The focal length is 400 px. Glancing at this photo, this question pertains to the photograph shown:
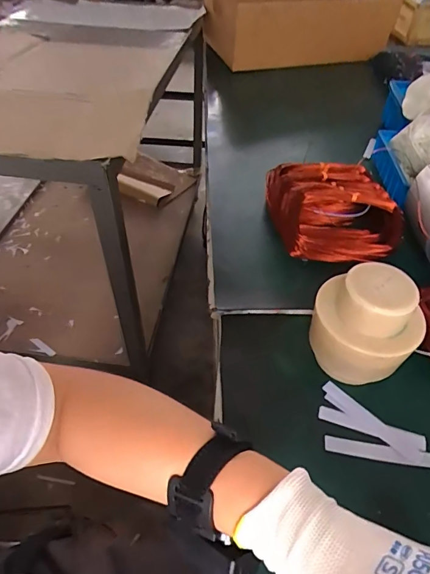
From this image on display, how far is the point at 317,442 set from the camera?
426mm

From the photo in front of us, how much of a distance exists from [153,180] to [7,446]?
1727 millimetres

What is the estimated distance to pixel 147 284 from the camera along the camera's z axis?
124.1 cm

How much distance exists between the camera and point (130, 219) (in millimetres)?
1600

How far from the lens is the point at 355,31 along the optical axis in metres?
1.276

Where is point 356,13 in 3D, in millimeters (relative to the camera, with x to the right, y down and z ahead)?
(428, -827, 1209)

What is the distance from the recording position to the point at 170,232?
138.6 cm

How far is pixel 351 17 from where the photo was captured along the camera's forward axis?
1217 millimetres

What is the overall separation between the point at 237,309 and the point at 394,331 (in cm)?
20.1

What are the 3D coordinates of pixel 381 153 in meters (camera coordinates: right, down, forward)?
(0.325, -0.260, 0.782)

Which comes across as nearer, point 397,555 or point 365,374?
point 397,555

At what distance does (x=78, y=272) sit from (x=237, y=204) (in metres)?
0.798

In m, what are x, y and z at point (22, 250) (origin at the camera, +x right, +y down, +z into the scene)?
(-0.722, -0.136, 1.504)

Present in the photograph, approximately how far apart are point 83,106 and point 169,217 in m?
0.727

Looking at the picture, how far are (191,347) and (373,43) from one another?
1218 mm

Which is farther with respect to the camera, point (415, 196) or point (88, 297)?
point (88, 297)

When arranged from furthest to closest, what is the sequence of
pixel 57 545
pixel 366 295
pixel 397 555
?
1. pixel 57 545
2. pixel 366 295
3. pixel 397 555

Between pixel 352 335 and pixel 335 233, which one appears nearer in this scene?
pixel 352 335

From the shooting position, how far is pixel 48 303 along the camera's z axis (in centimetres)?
125.6

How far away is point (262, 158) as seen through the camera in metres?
0.811

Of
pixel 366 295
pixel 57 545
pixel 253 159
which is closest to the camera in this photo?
pixel 366 295

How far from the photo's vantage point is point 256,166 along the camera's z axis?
0.803m

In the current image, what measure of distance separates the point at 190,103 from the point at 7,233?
137.9cm
